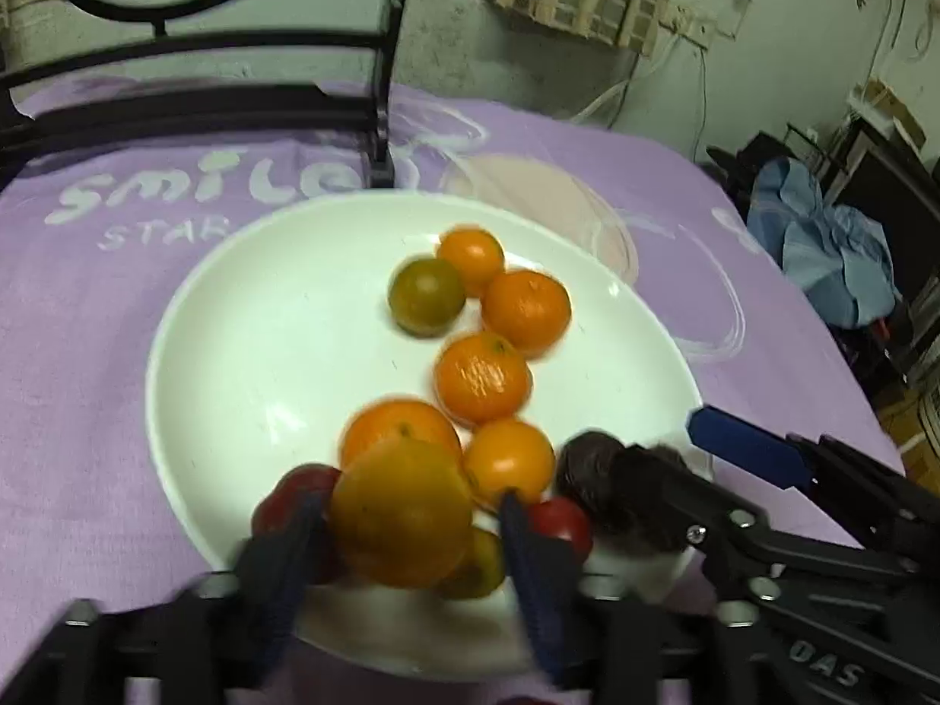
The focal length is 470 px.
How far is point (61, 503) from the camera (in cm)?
14.9
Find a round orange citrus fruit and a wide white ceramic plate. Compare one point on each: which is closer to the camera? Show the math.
Round orange citrus fruit: pixel (403, 512), depth ≈ 9.5 cm
Wide white ceramic plate: pixel (255, 368), depth ≈ 20.3 cm
Compare the depths: 9.5 < 20.3
Answer: round orange citrus fruit
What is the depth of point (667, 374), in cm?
22.2
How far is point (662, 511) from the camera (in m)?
0.14
